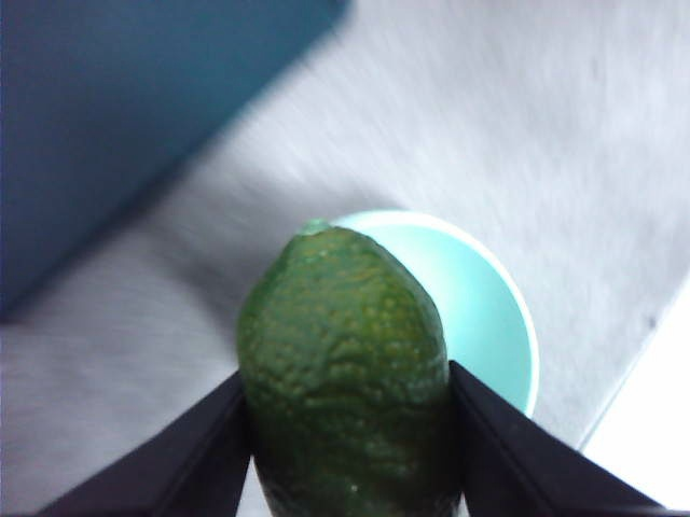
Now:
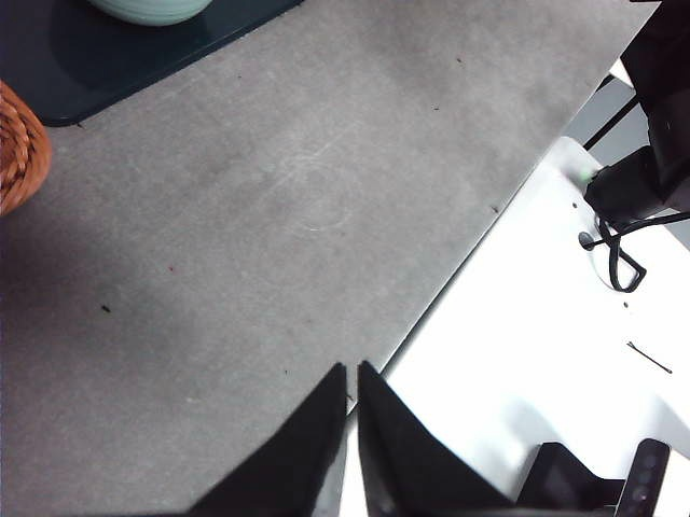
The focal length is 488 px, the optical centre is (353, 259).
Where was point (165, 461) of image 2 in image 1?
out of view
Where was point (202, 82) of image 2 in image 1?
[187, 207]
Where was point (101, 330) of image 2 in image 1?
out of view
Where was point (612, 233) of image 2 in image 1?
out of view
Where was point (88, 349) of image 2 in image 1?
out of view
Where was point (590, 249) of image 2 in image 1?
out of view
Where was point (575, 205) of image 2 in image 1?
out of view
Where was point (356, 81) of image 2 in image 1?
[423, 146]
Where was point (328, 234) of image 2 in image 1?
hidden
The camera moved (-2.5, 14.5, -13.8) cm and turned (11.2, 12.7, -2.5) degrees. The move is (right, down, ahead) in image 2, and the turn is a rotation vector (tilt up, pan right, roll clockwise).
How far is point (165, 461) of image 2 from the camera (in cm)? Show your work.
In image 1: out of view, so can't triangulate
Depth ≈ 27.2 cm
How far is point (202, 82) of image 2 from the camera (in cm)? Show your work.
In image 1: (187, 207)
Lens distortion: small
With the camera's turn undone = (187, 207) rotated by (-11.2, -12.7, 2.5) degrees = (55, 292)
Disparity in y = 292 - 82 = 210 px
Pixels from centre = 292 - 259 = 33 px
Depth = (focal length · move down - pixels from centre · move ahead) / disparity = (488 · 14.5 - 33 · (-13.8)) / 210 = (7076 - (-455.4)) / 210 = 7531.4 / 210 = 35.9 cm
